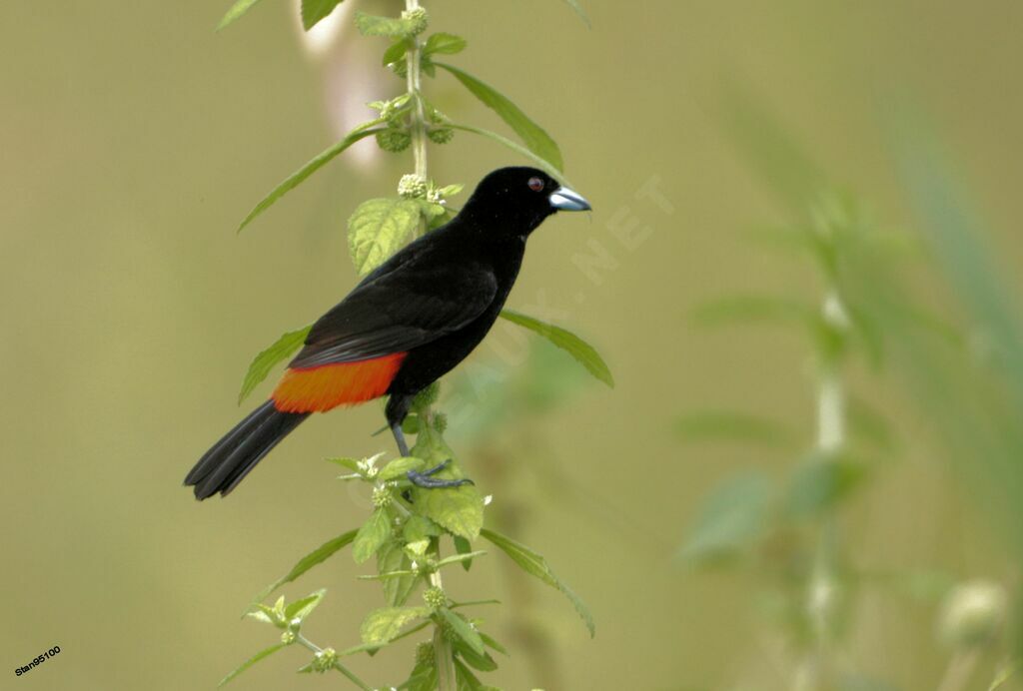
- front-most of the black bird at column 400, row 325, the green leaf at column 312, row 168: the green leaf
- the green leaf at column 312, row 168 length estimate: 2.0 inches
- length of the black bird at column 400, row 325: 6.5 inches
